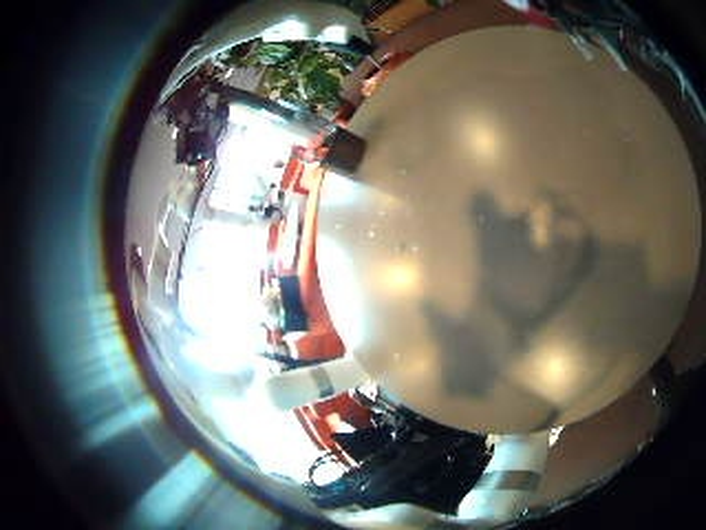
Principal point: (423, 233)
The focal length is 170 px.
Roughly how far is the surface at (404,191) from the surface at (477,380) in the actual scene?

The distance is about 30.4 centimeters.

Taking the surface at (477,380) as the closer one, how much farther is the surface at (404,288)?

It's 8.7 centimeters deeper.

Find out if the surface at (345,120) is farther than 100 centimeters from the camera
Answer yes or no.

yes

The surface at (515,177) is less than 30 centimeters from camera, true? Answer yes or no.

yes

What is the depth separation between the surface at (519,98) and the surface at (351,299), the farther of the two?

14.9 centimeters farther.

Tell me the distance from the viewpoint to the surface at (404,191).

Approximately 27.8 centimeters.

